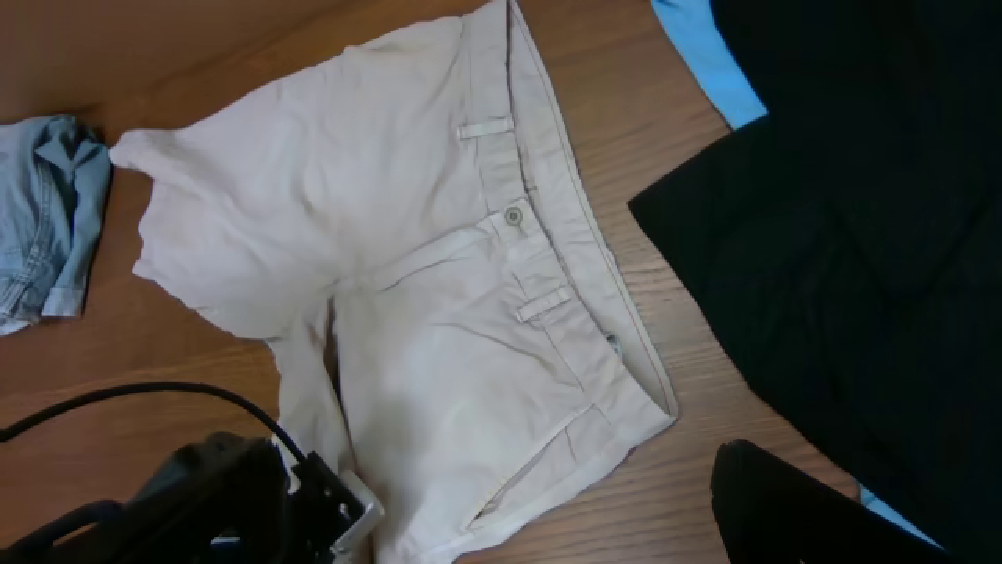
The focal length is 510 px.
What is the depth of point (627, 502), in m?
0.412
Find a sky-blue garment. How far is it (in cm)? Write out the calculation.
Position in the image: (54, 157)
Endpoints: (54, 116), (54, 315)
Span in pixels = 315 - 116 = 199 px
Actual span ≈ 24.8 cm
Depth = focal length × actual span / span in pixels = 510 × 24.8 / 199 = 63.6 cm
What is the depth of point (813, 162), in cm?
38.5
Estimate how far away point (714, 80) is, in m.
0.436
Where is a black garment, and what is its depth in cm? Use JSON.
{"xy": [822, 227], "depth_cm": 37.5}
